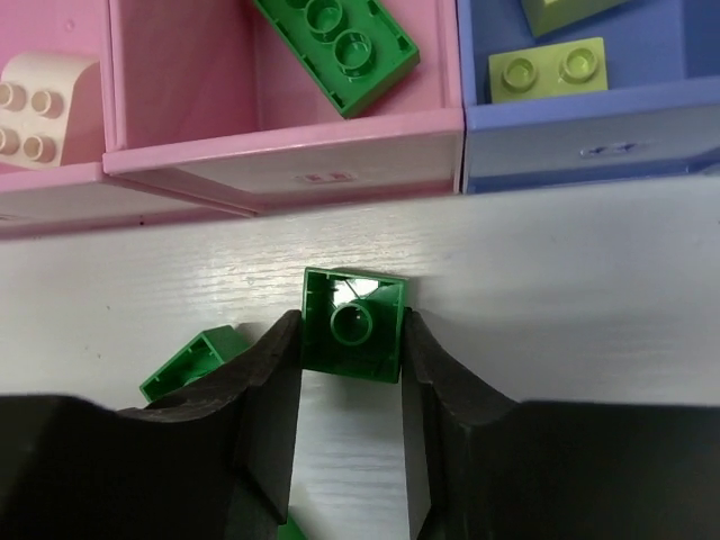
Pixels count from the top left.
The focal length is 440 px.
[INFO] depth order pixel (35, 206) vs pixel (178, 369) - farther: pixel (178, 369)
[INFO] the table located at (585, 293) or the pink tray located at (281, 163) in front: pink tray
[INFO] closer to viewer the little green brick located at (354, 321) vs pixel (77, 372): little green brick located at (354, 321)
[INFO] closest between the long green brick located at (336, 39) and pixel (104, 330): long green brick located at (336, 39)
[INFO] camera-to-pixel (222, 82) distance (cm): 13.7
